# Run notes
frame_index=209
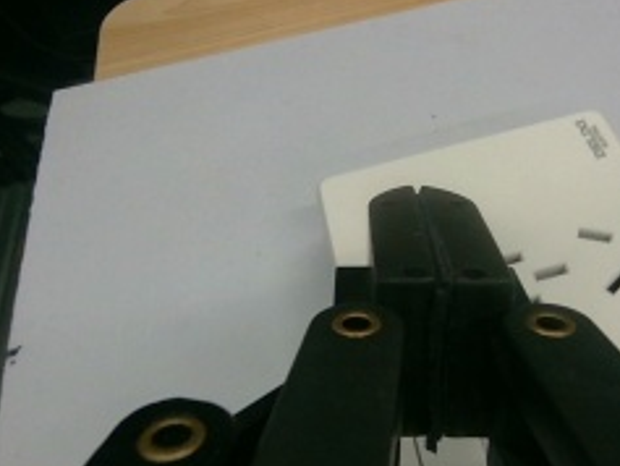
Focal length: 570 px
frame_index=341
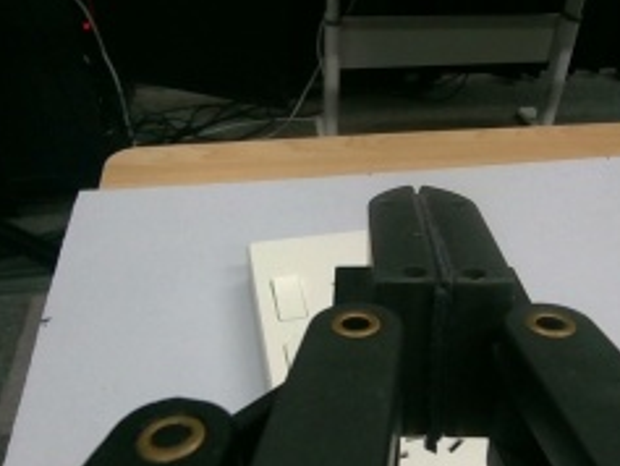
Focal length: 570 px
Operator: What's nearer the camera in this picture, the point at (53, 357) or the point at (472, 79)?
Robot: The point at (53, 357)
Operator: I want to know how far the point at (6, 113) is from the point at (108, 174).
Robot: Approx. 1.066 m
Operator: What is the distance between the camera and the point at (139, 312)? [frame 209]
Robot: Approx. 0.187 m
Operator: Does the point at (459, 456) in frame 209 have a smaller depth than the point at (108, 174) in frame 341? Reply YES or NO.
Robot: YES
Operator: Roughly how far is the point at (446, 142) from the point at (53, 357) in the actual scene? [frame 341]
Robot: Approx. 0.351 m
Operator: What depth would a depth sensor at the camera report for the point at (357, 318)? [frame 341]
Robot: Approx. 0.079 m
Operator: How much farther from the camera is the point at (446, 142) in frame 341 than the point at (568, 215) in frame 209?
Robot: 0.354 m
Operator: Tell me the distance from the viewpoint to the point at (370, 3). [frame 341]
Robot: Approx. 1.994 m
